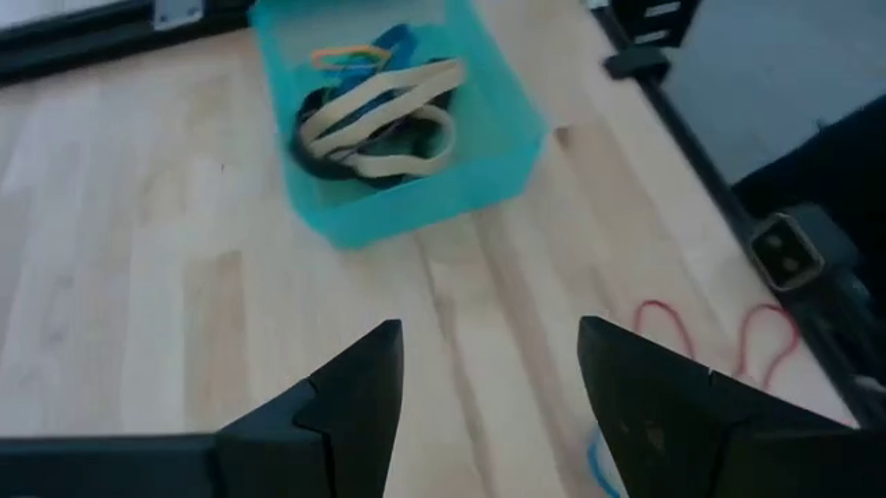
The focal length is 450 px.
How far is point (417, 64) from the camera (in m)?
0.427
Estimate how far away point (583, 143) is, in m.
0.382
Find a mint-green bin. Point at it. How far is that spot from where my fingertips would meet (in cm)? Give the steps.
Where the fingertips would meet: pixel (488, 332), depth ≈ 11.0 cm
Mint-green bin: pixel (355, 213), depth ≈ 31.0 cm
Forward = object depth - fingertip depth = 31.0 - 11.0 = 20.0 cm
Right of the fingertips ≈ -7.3 cm
Down from the fingertips ≈ -4.7 cm
Total distance = √(forward² + right² + down²) = √(20.0² + (-7.3)² + (-4.7)²) = 21.8 cm
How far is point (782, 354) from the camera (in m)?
0.292
